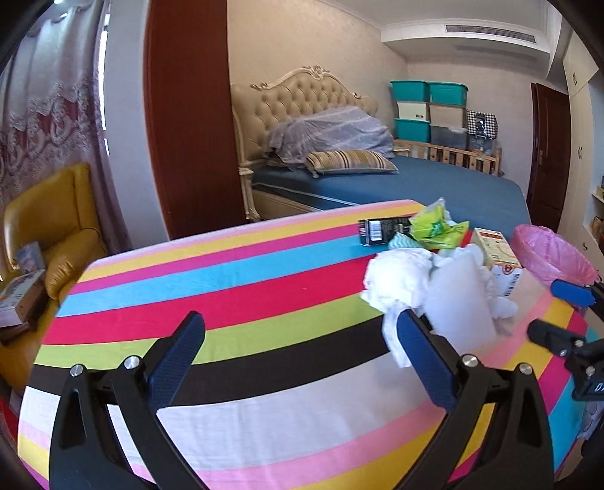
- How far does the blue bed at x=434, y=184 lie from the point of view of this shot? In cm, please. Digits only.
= 113.6
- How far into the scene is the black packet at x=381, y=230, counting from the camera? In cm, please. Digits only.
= 32.1
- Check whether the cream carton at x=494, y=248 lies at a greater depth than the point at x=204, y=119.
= no
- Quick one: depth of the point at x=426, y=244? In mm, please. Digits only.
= 276
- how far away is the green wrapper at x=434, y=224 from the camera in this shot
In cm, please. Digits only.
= 26.2
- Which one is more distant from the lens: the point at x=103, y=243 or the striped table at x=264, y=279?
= point at x=103, y=243
